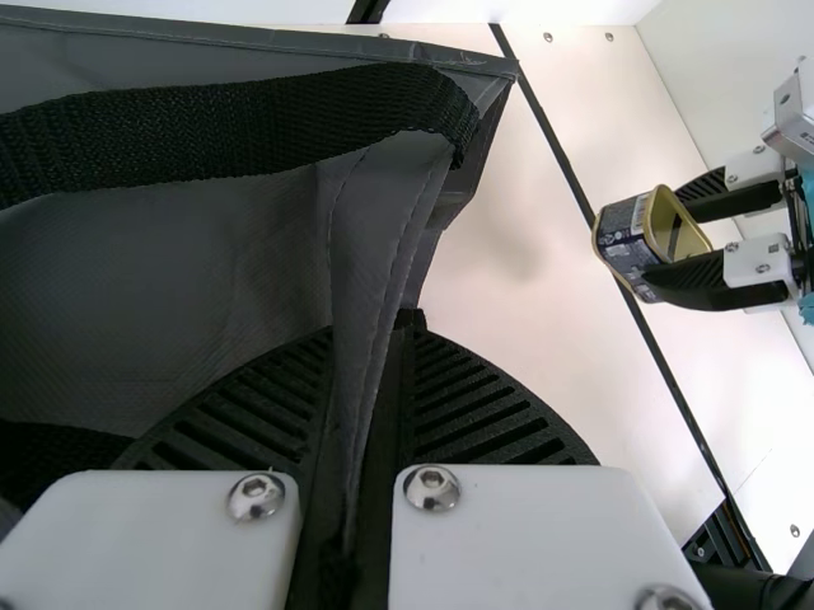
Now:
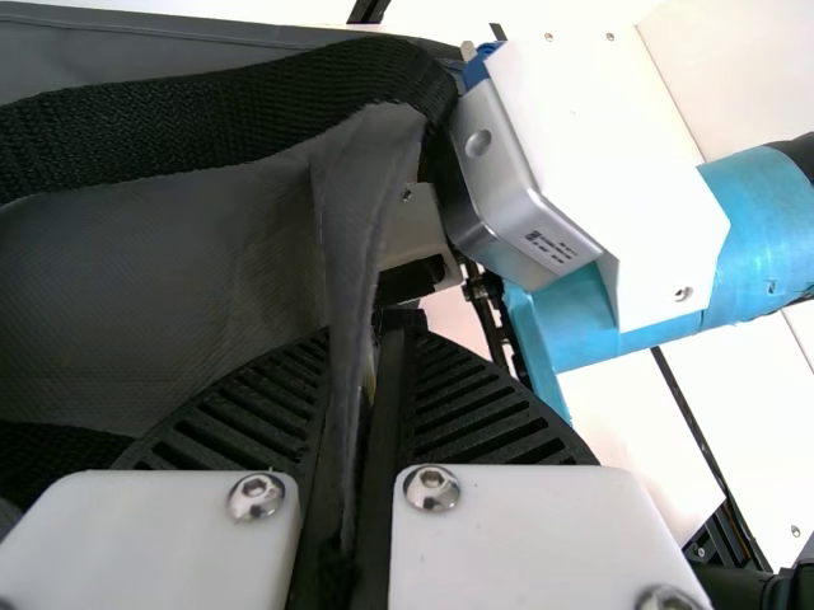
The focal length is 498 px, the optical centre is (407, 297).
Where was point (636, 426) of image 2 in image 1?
[635, 425]
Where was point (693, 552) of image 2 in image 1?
[693, 551]
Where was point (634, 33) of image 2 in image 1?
[633, 33]
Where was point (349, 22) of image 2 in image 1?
[348, 22]
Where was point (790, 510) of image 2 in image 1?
[790, 509]
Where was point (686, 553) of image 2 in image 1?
[685, 553]
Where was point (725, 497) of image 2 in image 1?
[725, 497]
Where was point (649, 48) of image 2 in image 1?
[648, 49]
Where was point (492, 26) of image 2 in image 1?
[492, 26]
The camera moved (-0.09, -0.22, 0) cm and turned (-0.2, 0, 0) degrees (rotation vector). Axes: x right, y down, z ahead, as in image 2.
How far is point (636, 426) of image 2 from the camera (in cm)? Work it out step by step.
In image 1: (635, 425)
Lens distortion: small
Without the rotation = (635, 425) rotated by (0.2, 0, 0) degrees = (635, 423)
Shift in y = 423 - 426 = -3 px, too small to triangulate
Estimated depth ≈ 49.4 cm
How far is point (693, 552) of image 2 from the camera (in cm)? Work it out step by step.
In image 1: (693, 551)
Lens distortion: small
Without the rotation = (693, 551) rotated by (0.2, 0, 0) degrees = (692, 549)
Shift in y = 549 - 552 = -3 px, too small to triangulate
Estimated depth ≈ 48.0 cm
